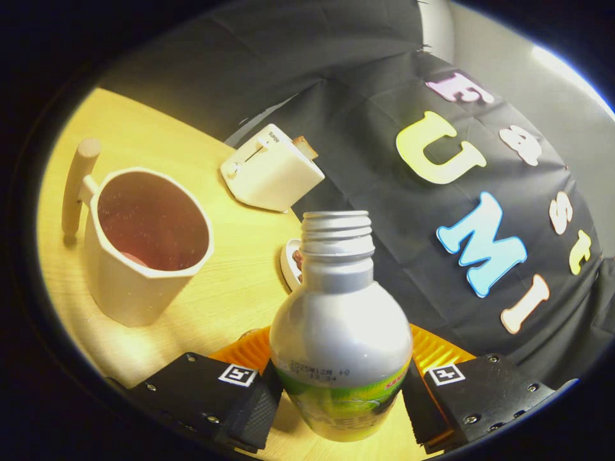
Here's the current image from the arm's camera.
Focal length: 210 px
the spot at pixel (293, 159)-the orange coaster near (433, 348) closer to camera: the orange coaster near (433, 348)
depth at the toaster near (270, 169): 381mm
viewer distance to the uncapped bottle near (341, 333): 69mm
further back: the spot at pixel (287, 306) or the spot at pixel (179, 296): the spot at pixel (179, 296)
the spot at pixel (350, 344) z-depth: 66mm
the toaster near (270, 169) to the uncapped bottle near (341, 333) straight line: 367mm
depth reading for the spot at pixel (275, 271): 344mm
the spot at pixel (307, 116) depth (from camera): 791mm
